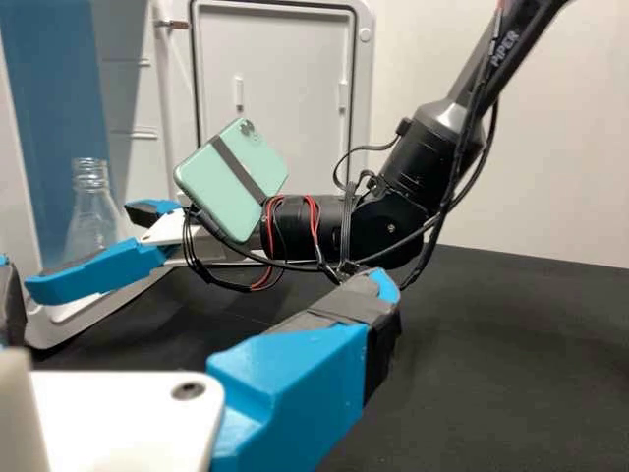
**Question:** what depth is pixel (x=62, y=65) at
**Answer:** 21.2 inches.

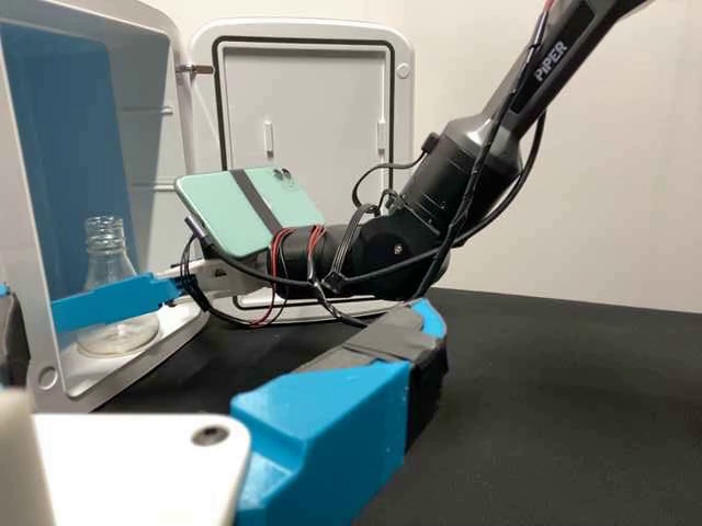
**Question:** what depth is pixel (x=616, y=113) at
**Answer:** 25.0 inches.

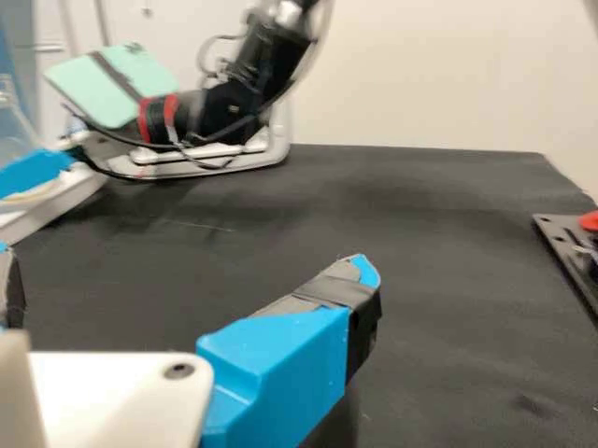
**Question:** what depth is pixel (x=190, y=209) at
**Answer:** 20.4 inches.

